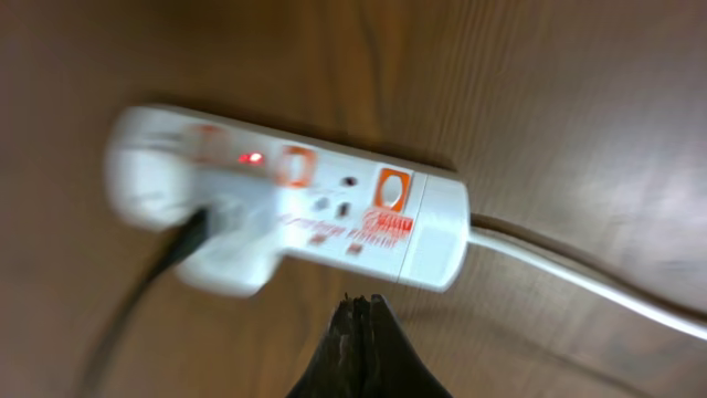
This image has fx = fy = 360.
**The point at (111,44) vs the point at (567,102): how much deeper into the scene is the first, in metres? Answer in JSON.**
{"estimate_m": 0.032}

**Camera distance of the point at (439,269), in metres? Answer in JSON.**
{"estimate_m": 0.207}

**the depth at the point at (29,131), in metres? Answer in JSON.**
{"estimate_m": 0.249}

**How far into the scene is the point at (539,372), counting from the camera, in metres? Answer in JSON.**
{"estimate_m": 0.249}

